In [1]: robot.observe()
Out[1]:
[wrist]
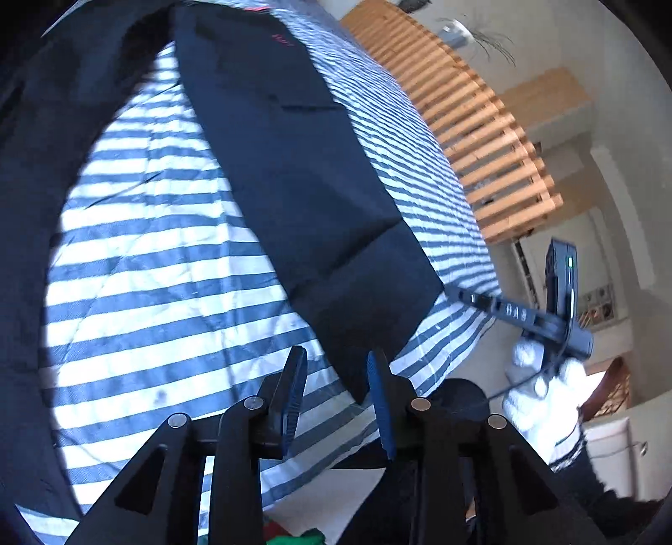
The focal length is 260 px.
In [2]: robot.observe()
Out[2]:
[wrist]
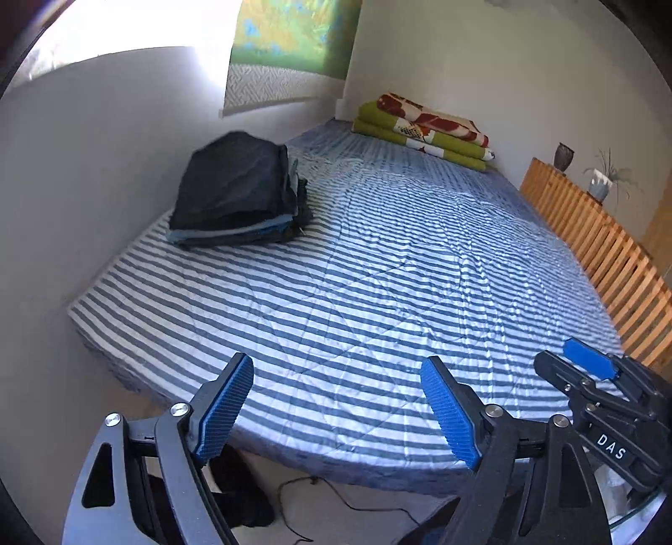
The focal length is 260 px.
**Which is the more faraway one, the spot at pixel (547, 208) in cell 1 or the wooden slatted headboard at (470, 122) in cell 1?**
the wooden slatted headboard at (470, 122) in cell 1

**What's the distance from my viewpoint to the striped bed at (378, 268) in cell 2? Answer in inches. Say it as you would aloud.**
twenty-one inches

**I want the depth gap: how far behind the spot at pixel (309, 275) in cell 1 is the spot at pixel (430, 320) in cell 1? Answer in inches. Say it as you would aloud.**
four inches

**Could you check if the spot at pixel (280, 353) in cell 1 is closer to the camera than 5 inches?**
no

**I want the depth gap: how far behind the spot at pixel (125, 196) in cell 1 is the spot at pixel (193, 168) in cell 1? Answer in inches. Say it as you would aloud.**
two inches

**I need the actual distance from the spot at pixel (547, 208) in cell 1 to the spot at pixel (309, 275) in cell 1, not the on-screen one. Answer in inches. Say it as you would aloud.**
twenty-nine inches

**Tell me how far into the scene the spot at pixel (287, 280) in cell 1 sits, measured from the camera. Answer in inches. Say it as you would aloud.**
nine inches

